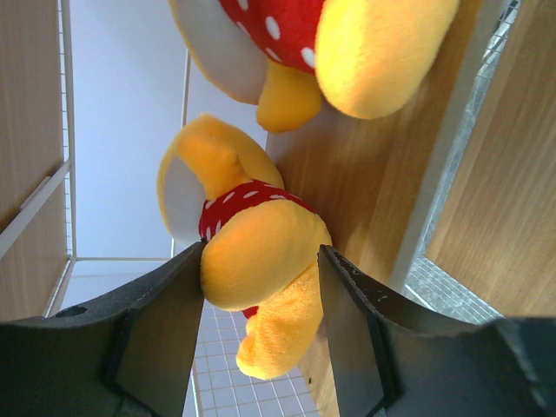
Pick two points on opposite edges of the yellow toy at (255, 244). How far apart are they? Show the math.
Actual size: about 14.8 cm
Edge pixels: (192, 122), (308, 346)
Apparent size = sqrt((308 - 192)^2 + (346 - 122)^2) = 252 px
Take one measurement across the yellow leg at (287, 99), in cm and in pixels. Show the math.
Actual size: about 3.0 cm
Edge pixels: (261, 93), (320, 107)
Apparent size = sqrt((320 - 261)^2 + (107 - 93)^2) = 61 px
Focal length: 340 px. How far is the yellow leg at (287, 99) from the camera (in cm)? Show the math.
Distance = focal length * actual size / apparent size = 340 * 3.0 / 61 = 16.7 cm
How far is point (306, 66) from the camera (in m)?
0.13
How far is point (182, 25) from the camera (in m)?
0.17
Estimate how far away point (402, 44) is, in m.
0.09
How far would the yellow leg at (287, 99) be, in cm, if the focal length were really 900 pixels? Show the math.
Distance = focal length * actual size / apparent size = 900 * 3.0 / 61 = 44.3 cm
